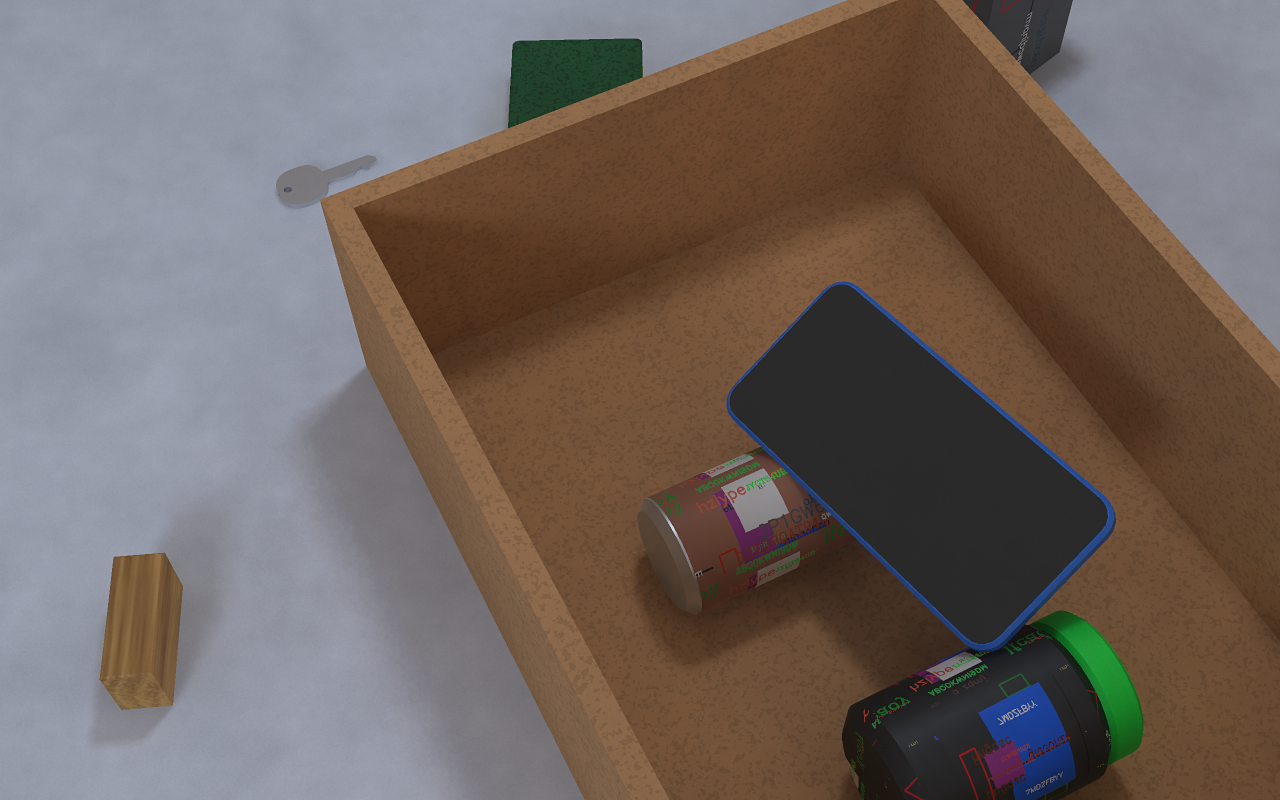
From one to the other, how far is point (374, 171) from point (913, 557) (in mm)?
369

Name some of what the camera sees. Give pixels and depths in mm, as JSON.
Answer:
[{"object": "jar", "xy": [999, 720], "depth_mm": 597}, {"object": "phone", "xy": [920, 466], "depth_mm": 648}]

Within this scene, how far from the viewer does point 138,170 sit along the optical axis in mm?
851

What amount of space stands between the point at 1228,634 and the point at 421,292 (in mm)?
380

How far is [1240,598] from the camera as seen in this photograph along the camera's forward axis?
695 millimetres

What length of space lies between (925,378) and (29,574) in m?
0.398

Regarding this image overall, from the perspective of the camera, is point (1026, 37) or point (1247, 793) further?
point (1026, 37)

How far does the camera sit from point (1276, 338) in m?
0.774

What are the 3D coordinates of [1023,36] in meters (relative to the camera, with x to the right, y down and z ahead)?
(0.197, -0.187, 0.838)

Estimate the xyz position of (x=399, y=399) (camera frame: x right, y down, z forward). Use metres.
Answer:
(-0.103, 0.000, 0.700)

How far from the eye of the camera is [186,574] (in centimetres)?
71.6

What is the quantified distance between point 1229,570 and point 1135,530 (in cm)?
4.2

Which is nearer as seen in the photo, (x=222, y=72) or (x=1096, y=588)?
(x=1096, y=588)

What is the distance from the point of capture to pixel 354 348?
783 millimetres

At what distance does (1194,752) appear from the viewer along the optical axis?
0.657m

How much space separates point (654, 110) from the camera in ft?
2.351

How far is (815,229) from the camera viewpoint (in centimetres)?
81.4

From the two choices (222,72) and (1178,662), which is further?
(222,72)
